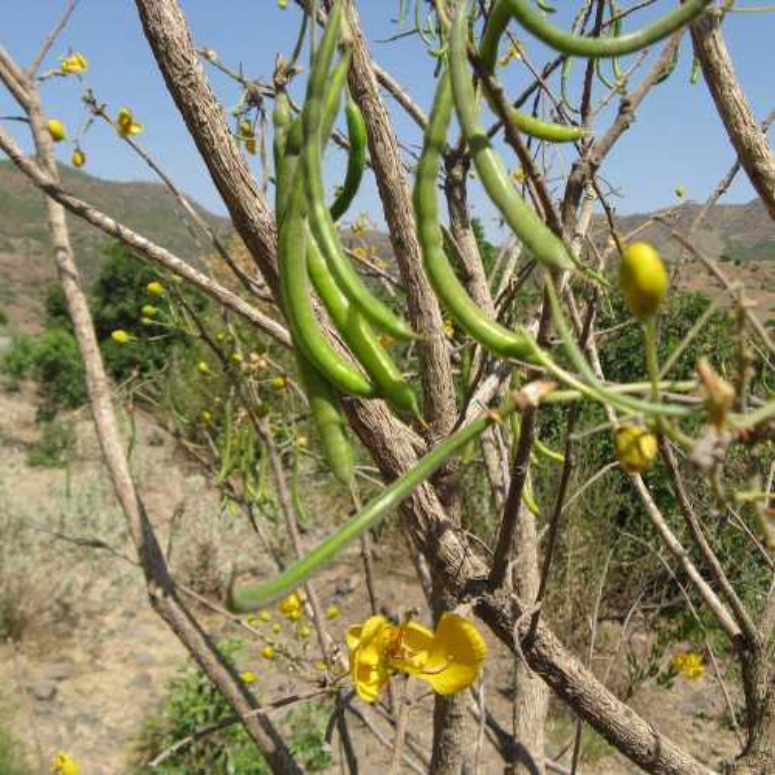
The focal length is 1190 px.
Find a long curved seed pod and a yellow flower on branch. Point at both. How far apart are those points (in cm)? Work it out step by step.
Long curved seed pod: pixel (363, 516), depth ≈ 29.1 cm
Yellow flower on branch: pixel (416, 654), depth ≈ 42.5 cm
Gap across the image ≈ 6.6 cm
Depth gap = 42.5 - 29.1 = 13.4 cm
Distance = sqrt(gap across the image^2 + depth gap^2) = sqrt(6.6^2 + 13.4^2) = 14.9 cm
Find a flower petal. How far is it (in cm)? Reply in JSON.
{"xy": [454, 656], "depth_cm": 41.1}
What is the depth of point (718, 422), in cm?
27.5
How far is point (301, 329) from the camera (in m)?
0.327
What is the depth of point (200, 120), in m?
0.428
